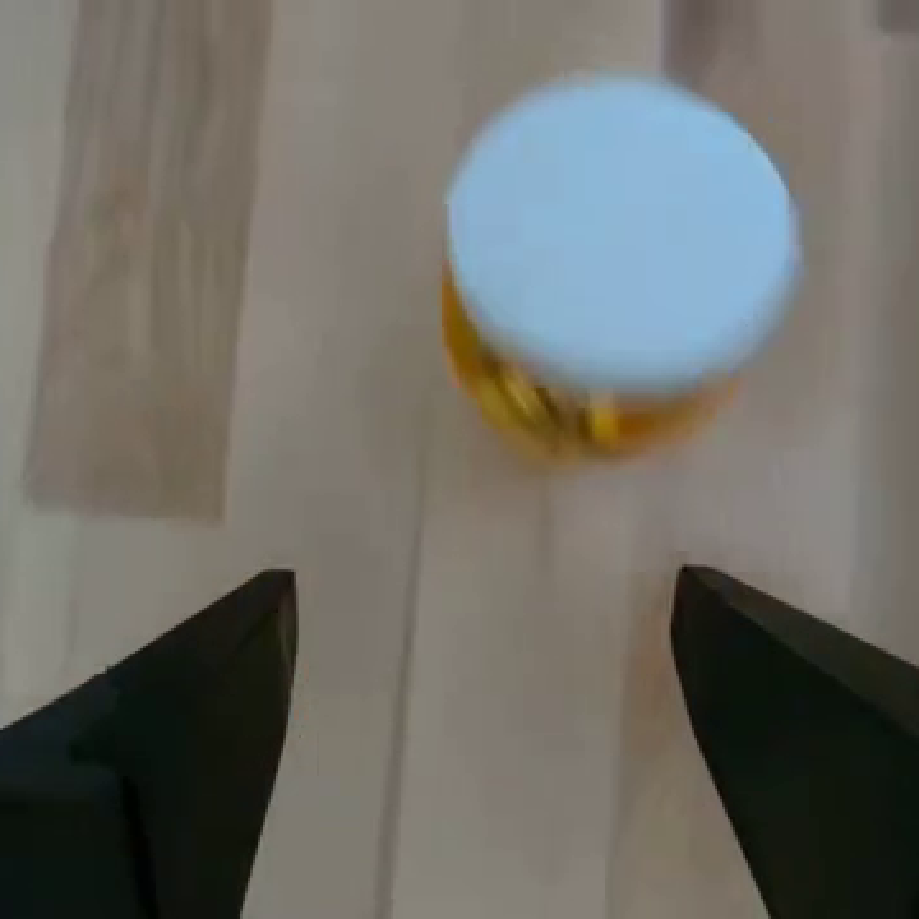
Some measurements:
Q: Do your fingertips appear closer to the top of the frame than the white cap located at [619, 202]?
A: No.
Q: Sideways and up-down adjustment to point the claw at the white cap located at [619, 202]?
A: 16 millimetres to the right and 50 millimetres up, then it's aligned.
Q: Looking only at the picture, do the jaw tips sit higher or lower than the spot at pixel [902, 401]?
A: In the picture, the jaw tips appear lower than the spot at pixel [902, 401].
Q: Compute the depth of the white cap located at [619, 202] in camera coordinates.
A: About 104 millimetres.
